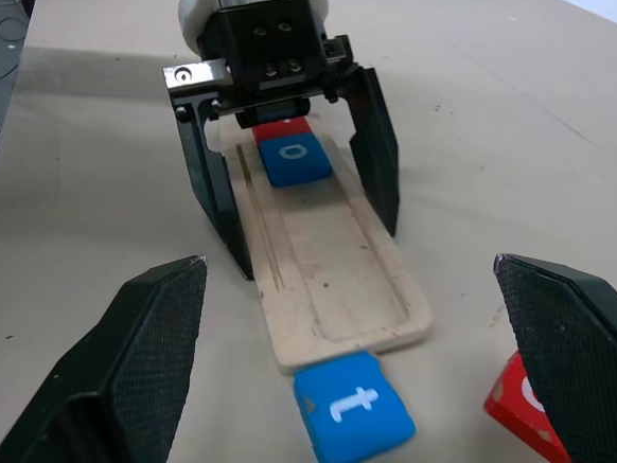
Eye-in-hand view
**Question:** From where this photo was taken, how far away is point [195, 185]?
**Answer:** 17.4cm

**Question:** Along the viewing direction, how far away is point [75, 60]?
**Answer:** 31.0cm

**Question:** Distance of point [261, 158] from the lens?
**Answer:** 23.4cm

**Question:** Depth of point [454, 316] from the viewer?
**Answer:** 17.3cm

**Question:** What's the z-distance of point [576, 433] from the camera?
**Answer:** 7.2cm

